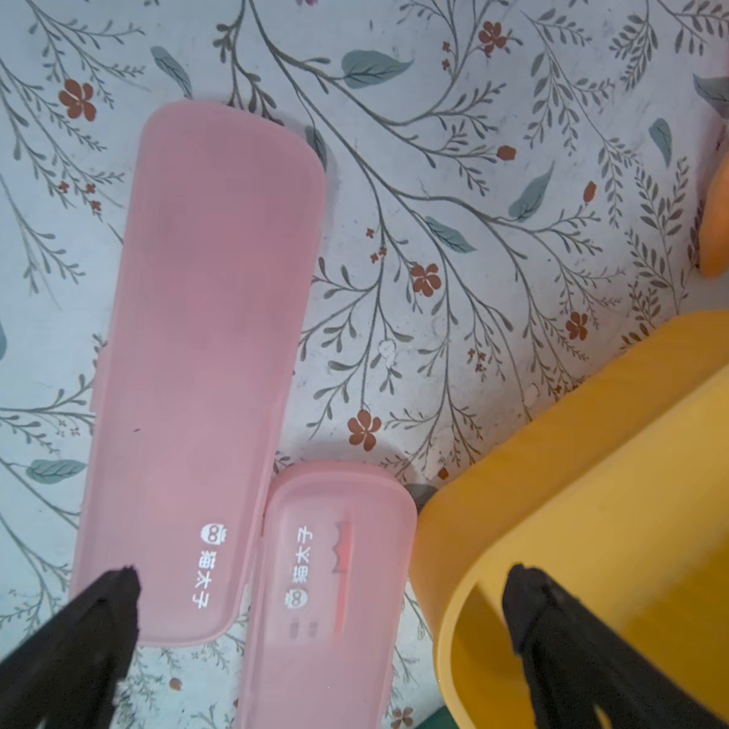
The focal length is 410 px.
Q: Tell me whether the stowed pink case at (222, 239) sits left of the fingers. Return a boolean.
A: True
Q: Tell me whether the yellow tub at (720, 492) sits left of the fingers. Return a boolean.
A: False
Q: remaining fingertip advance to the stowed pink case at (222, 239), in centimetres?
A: Still 12.0 centimetres.
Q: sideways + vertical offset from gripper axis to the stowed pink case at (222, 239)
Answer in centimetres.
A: Move the gripper 4.9 centimetres to the left and 5.2 centimetres up.
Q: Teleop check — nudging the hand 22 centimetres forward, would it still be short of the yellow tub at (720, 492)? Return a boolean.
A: False
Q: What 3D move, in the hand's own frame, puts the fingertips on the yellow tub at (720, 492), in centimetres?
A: The TCP reaches the yellow tub at (720, 492) after a tool-frame translation of 23.1 centimetres to the right, 8.6 centimetres down and 12.0 centimetres forward.
